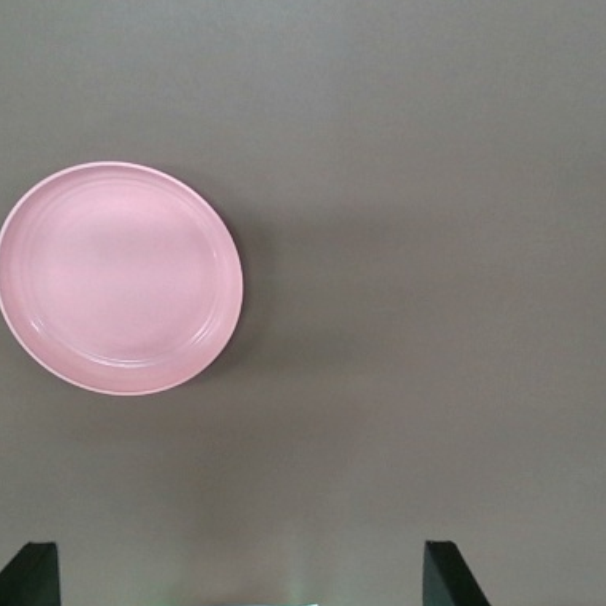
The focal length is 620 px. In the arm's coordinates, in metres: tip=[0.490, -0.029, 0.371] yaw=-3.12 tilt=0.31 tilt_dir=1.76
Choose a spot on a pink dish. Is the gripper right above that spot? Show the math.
Pink dish: pixel (120, 270)
Spot straight below the gripper: (243, 221)
Error right in the image ≈ -0.104 m
Error up in the image ≈ -0.037 m
Image right, in the arm's axes = (cos(yaw), sin(yaw)) = (cos(-3.12), sin(-3.12)) = (-1.000, -0.022)
Image up, in the arm's axes = (-sin(yaw), cos(yaw)) = (0.022, -1.000)
Move = error right × image right + error up × image up = -0.104 × (-1.000, -0.022) + (-0.037) × (0.022, -1.000) = (0.103, 0.039) m
Target = tip + move = (0.490, -0.029) + (0.103, 0.039) = (0.593, 0.010) m
Distance to move = √(0.103² + 0.039²) = 0.110 m
Lined up (within 0.02 m)? 0.110 ≥ 0.02, so no
